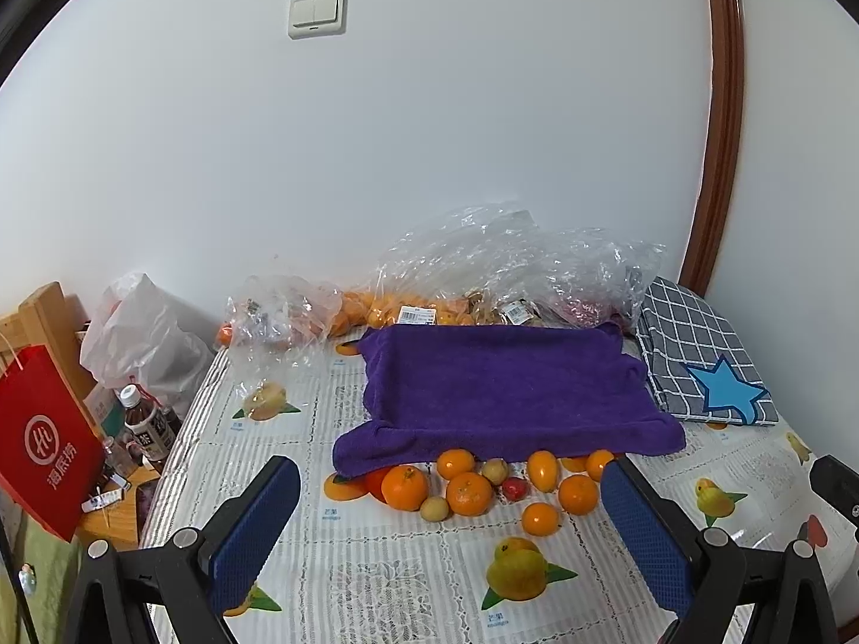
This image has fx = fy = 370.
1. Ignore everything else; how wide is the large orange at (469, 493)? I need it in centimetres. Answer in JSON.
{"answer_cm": 4.1}
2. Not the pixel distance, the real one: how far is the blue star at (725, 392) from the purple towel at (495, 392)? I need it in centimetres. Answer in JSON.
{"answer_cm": 36.3}
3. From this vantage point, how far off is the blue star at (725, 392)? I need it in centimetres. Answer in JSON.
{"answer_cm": 43.9}
